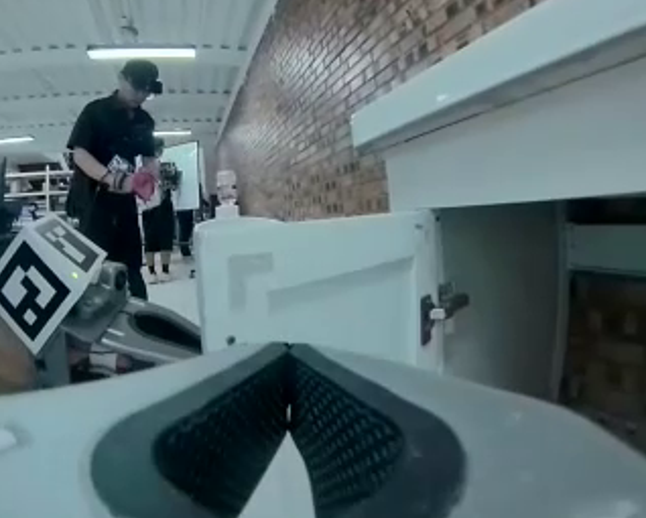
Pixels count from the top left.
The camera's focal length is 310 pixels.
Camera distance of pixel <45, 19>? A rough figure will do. 1.8 m
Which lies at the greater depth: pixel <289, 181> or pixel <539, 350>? pixel <289, 181>
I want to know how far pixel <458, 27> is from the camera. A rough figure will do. 0.7 m
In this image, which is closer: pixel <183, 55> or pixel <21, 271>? pixel <21, 271>
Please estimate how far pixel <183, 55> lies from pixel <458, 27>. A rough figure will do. 3.0 m
